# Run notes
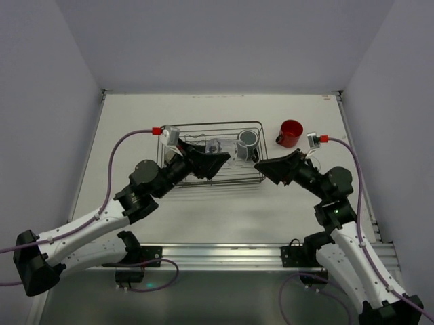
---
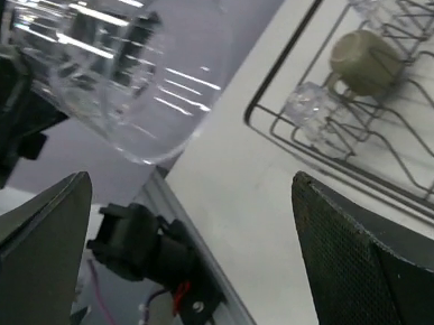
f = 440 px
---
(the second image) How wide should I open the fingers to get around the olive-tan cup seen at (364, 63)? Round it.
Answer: Around 3 in, I'd say.
